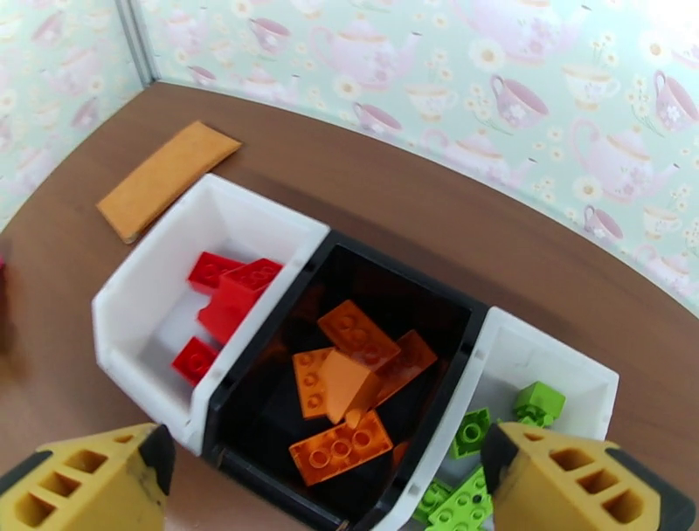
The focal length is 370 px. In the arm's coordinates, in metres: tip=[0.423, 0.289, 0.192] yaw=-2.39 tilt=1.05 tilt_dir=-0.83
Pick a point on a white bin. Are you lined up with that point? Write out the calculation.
White bin: at (558, 363)
Going straight down, the gripper lands at: (336, 469)
Offset right in the image ≈ 0.150 m
Offset up in the image ≈ 0.051 m
Image right, in the arm's axes = (cos(yaw), sin(yaw)) = (cos(-2.39), sin(-2.39)) = (-0.731, -0.683)
Image up, in the arm's axes = (-sin(yaw), cos(yaw)) = (0.683, -0.731)
Move = offset right × image right + offset up × image up = 0.150 × (-0.731, -0.683) + 0.051 × (0.683, -0.731) = (-0.075, -0.140) m
Target = tip + move = (0.423, 0.289) + (-0.075, -0.140) = (0.348, 0.149) m
Distance to move = √((-0.075)² + (-0.140)²) = 0.159 m
Lined up (within 0.02 m)? 0.159 ≥ 0.02, so no
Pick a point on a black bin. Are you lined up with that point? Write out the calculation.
Black bin: at (262, 410)
Going straight down, the gripper lands at: (336, 469)
Offset right in the image ≈ -0.055 m
Offset up in the image ≈ 0.045 m
Image right, in the arm's axes = (cos(yaw), sin(yaw)) = (cos(-2.39), sin(-2.39)) = (-0.731, -0.683)
Image up, in the arm's axes = (-sin(yaw), cos(yaw)) = (0.683, -0.731)
Move = offset right × image right + offset up × image up = -0.055 × (-0.731, -0.683) + 0.045 × (0.683, -0.731) = (0.071, 0.005) m
Target = tip + move = (0.423, 0.289) + (0.071, 0.005) = (0.494, 0.294) m
Distance to move = √(0.071² + 0.005²) = 0.071 m
Lined up (within 0.02 m)? 0.071 ≥ 0.02, so no
